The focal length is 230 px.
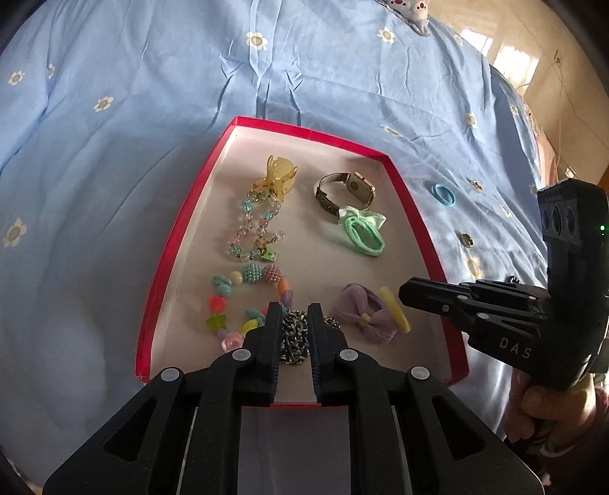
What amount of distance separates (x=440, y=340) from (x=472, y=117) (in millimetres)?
649

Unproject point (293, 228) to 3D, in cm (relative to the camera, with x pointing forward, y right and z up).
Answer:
(19.8, 0.0, 1.9)

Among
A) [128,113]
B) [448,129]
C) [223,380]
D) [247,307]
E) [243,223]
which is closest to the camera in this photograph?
[223,380]

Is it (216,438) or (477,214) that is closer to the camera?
(216,438)

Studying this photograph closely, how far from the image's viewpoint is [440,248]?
23.7 cm

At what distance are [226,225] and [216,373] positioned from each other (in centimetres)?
13.3

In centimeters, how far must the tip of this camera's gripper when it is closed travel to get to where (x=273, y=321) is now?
3.1

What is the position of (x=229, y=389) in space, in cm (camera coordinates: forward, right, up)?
(6.1, -2.0, -4.2)

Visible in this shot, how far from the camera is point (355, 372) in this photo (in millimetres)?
69

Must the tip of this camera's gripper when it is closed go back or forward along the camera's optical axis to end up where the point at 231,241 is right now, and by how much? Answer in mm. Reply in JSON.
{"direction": "forward", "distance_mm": 43}

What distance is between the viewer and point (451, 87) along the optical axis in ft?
1.351

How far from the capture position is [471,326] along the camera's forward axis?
9.5 centimetres

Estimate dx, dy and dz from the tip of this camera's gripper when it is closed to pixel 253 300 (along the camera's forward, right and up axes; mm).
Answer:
(19, -26, 2)

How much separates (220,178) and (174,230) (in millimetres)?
96

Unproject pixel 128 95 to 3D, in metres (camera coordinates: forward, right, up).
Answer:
(0.297, -0.324, 0.304)

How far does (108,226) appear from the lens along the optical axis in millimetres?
153

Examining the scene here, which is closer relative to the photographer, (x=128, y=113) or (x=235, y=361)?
(x=235, y=361)

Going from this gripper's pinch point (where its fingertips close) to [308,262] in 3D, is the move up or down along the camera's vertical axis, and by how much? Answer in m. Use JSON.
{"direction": "up", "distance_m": 0.025}

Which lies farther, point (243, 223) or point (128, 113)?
point (128, 113)

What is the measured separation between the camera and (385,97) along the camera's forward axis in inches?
16.52

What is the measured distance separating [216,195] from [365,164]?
0.670 feet

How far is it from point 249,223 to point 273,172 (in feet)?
0.161

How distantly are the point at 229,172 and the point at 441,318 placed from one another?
0.784ft

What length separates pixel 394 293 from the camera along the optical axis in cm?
18.0

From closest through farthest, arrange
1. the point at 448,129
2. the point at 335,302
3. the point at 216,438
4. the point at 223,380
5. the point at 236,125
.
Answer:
the point at 216,438 → the point at 223,380 → the point at 335,302 → the point at 236,125 → the point at 448,129

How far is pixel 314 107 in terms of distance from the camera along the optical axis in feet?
1.225

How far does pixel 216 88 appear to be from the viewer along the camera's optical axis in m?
0.340
